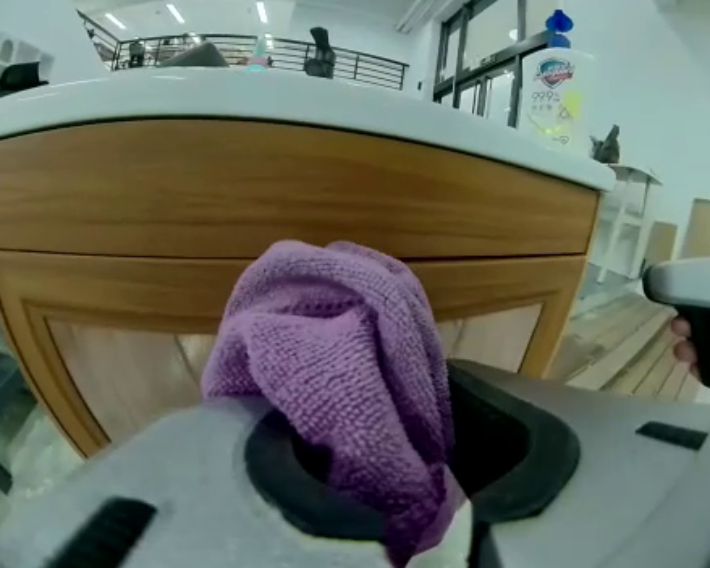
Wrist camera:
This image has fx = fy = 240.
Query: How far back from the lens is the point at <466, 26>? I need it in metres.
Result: 2.801 m.
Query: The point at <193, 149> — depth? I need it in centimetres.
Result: 10.4 cm.
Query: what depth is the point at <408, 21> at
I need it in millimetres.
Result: 3591 mm.
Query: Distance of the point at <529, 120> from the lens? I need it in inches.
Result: 7.7 in.
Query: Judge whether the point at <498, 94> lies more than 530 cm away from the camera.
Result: No.
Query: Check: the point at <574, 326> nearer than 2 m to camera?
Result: Yes.
